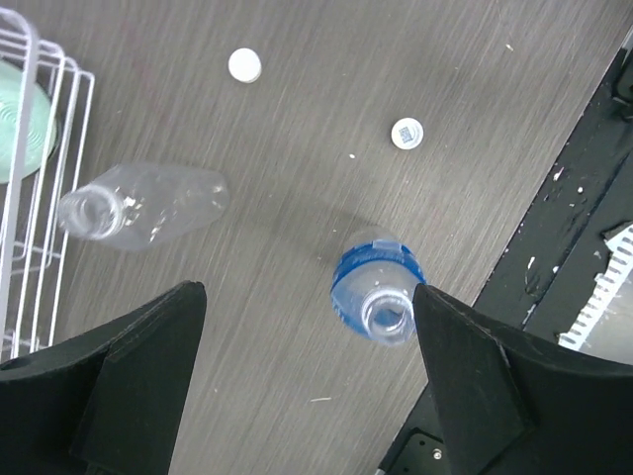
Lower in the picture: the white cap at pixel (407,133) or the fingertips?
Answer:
the fingertips
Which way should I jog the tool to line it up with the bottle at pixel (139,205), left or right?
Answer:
left
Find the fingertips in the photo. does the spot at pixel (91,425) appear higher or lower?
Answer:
lower
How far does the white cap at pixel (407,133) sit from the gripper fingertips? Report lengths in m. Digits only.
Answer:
0.287
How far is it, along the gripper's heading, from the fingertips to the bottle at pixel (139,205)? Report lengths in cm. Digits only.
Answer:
9.9
